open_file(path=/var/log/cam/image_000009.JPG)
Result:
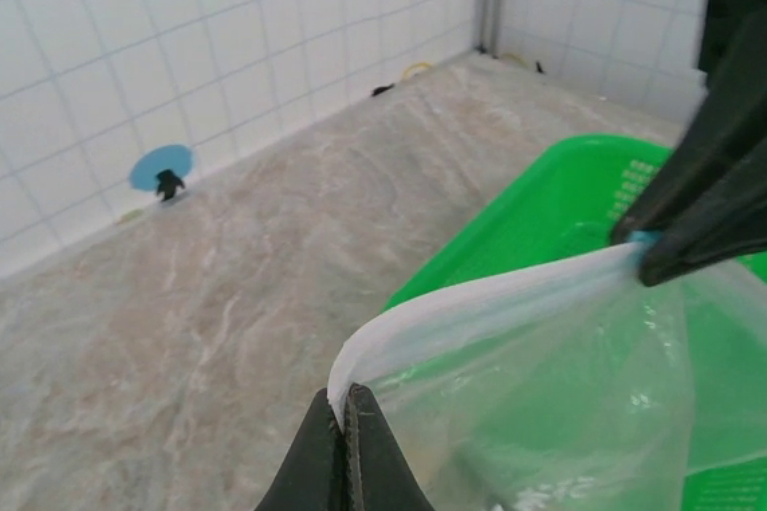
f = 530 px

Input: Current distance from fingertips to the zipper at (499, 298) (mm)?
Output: I estimate 48mm.
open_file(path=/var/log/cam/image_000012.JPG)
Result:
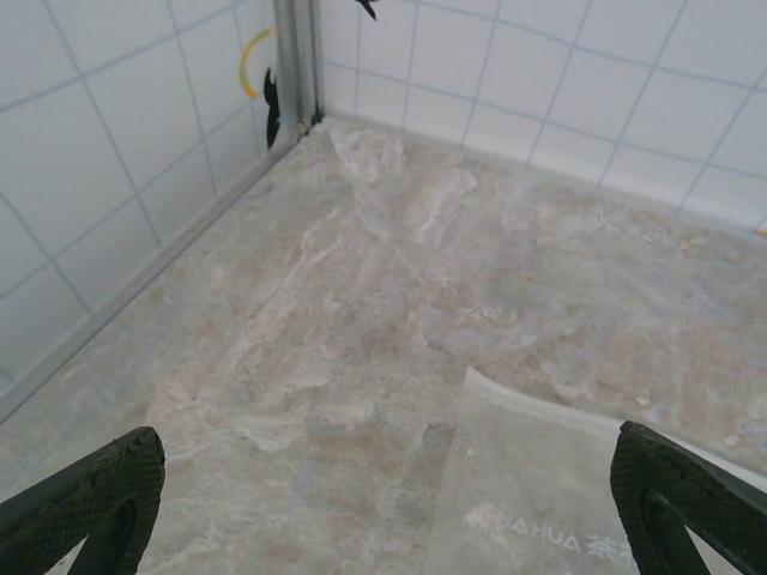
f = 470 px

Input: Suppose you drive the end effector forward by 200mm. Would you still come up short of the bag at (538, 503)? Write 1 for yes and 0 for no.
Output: 0
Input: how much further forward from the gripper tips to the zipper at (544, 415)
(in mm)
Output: That'd be 157mm.
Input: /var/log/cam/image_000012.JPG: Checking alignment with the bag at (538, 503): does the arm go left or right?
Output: right
